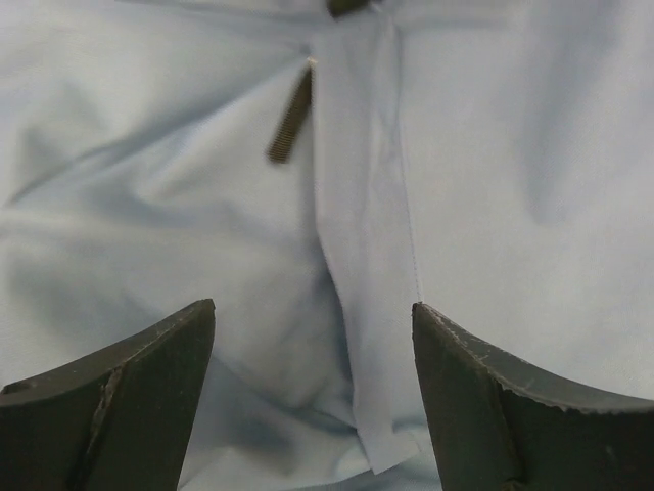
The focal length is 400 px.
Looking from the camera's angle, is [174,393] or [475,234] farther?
[475,234]

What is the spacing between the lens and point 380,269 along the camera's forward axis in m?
0.19

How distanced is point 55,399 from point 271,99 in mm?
145

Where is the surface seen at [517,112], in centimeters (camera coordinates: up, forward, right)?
(7.5, 21.8, 10.1)

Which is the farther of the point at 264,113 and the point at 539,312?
the point at 539,312

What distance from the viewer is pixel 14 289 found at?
0.15 meters

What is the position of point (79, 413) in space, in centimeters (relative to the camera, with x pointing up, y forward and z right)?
(-2.9, 6.9, -4.5)

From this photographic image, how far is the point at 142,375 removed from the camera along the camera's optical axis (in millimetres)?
93

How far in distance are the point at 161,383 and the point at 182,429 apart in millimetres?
24

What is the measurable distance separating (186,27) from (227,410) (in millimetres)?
164

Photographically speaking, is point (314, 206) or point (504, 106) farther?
point (504, 106)

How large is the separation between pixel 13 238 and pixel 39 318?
33 mm

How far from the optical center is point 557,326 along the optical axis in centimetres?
20.7

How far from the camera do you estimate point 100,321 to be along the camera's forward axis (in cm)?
16.1

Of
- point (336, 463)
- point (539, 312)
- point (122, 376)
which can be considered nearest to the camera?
point (122, 376)

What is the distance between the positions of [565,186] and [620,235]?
0.04 meters

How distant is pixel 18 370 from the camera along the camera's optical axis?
149 mm

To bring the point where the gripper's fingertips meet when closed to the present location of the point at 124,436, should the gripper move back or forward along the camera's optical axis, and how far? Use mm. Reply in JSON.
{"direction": "back", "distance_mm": 64}

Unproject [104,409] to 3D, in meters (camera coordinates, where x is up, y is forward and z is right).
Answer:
(-0.031, 0.077, -0.045)

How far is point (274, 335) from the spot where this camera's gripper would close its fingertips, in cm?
3.9

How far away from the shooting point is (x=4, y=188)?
15.1 centimetres

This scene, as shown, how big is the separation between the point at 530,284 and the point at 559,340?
0.104 ft

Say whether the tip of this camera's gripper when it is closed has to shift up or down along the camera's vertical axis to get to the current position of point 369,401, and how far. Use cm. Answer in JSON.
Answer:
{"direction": "down", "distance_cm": 4.8}

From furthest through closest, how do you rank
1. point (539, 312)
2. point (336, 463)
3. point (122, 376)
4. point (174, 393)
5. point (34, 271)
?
point (539, 312), point (336, 463), point (34, 271), point (174, 393), point (122, 376)

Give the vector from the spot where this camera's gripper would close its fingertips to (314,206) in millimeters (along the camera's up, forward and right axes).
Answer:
(44, 33, -1)

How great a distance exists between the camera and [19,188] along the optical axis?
15.4 cm

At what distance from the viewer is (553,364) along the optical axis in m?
0.20
